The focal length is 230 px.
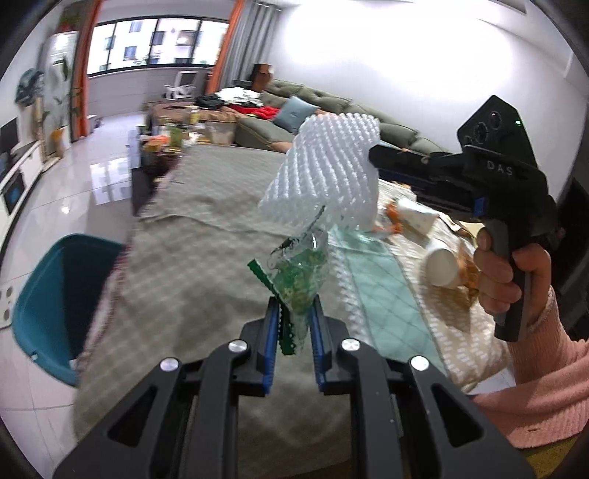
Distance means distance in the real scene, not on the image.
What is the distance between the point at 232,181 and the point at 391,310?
25.0 cm

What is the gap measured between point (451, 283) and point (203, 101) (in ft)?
9.33

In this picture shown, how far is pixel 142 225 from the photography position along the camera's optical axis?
185mm

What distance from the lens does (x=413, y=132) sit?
1.47 metres

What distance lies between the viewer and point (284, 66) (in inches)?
99.91

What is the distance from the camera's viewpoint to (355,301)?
7.98 inches

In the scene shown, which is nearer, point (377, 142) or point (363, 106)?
point (377, 142)

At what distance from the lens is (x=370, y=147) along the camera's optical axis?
0.515ft

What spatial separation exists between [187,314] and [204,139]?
1.03 meters

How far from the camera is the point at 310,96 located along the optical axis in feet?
6.65

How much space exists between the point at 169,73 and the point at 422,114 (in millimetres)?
4083

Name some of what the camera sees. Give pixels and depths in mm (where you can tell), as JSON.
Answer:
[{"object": "clear wrapper", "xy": [300, 273]}, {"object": "white foam net", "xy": [328, 170]}, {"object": "teal bin", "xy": [48, 295]}, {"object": "table", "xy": [206, 236], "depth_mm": 199}]

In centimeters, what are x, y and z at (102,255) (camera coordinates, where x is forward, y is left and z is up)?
(23.6, 27.6, -1.5)

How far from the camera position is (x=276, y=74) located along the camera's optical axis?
2.69m

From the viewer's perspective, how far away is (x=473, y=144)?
0.17 m

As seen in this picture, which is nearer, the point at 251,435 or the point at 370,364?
the point at 370,364

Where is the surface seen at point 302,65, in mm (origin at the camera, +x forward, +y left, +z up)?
(2309, -97, 2389)

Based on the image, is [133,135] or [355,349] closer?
[355,349]
